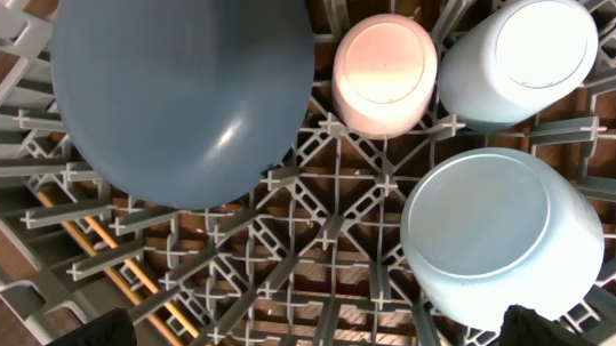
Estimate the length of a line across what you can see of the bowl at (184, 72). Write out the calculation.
Actual size: about 17.2 cm
Edges: (58, 104), (306, 104)
Size in the image = 306 - 58 = 248 px
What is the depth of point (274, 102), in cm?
22.6
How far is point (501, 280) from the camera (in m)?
0.197
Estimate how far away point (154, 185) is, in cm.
24.8
